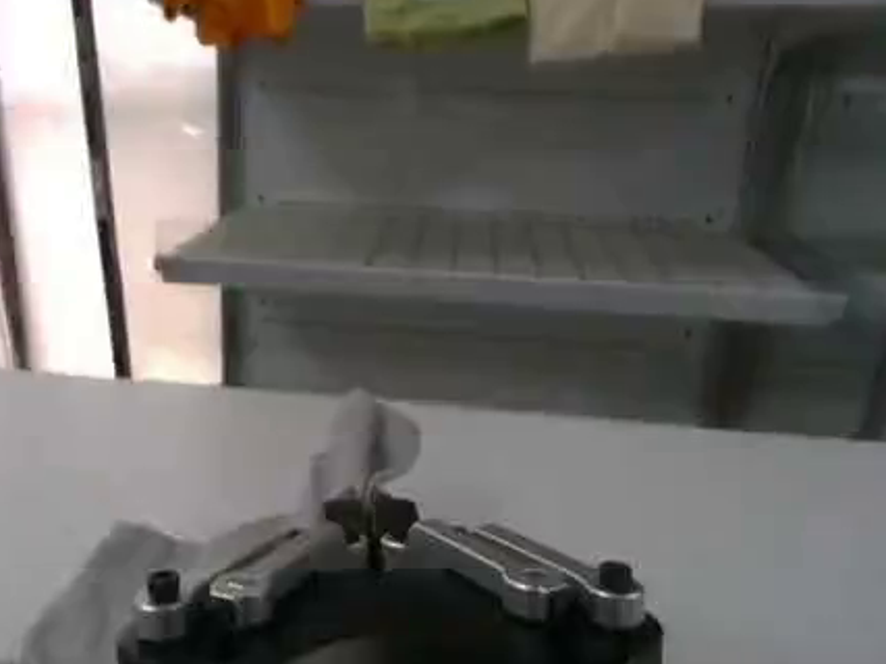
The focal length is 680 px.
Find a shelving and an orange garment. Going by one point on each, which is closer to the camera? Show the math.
Shelving: at (654, 266), depth: about 93.5 cm
Orange garment: at (239, 3), depth: about 79.6 cm
Depths: 79.6 < 93.5
Closer to the camera: orange garment
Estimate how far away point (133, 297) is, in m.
1.68
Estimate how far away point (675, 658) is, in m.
0.23
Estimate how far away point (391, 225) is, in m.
1.13
